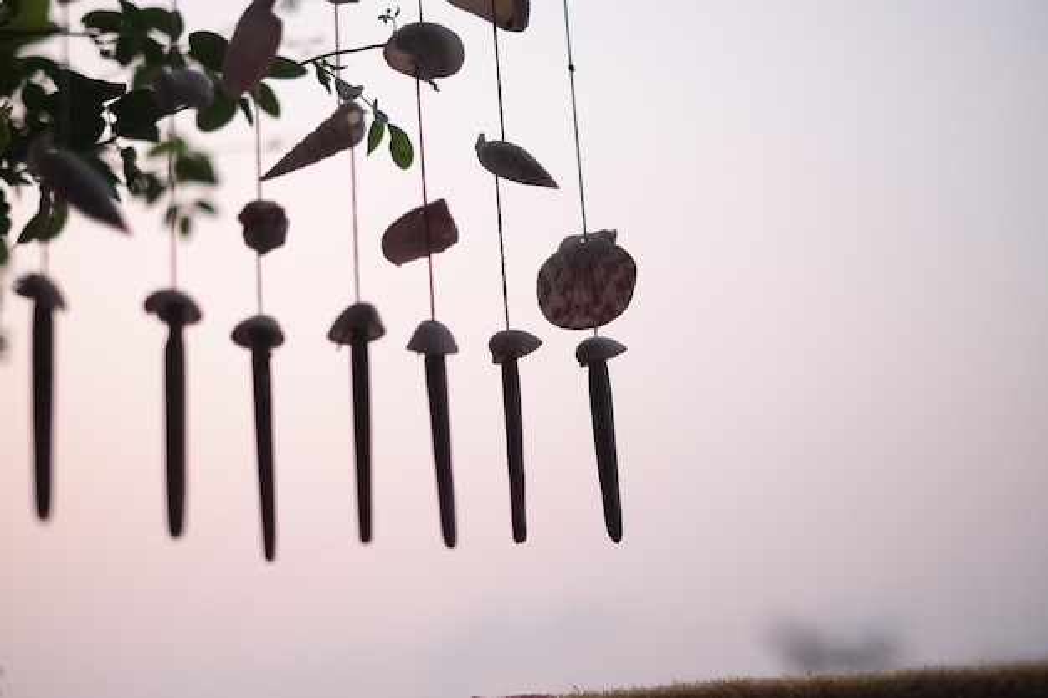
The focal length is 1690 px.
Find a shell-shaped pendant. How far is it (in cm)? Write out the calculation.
Pixel: (323, 141)
Edge pixels: (262, 178), (362, 114)
Span in the image = √((362 − 262)² + (178 − 114)²) = 119 px
Real span ≈ 7.0 cm
Distance from the camera = focal length × real span ÷ span in the image = 1690 × 7.0 ÷ 119 = 99.4 cm
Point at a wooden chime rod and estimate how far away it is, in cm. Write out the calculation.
Pixel: (176, 425)
Edge pixels: (176, 318), (176, 534)
Span in the image = 534 − 318 = 216 px
Real span ≈ 11.3 cm
Distance from the camera = focal length × real span ÷ span in the image = 1690 × 11.3 ÷ 216 = 88.4 cm
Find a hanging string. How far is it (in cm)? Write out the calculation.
Pixel: (258, 195)
Edge pixels: (256, 87), (258, 313)
Span in the image = √((258 − 256)² + (313 − 87)²) = 226 px
Real span ≈ 13.4 cm
Distance from the camera = focal length × real span ÷ span in the image = 1690 × 13.4 ÷ 226 = 100.2 cm
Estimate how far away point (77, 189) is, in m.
0.852
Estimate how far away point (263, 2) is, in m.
0.988
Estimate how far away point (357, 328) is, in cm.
93.8
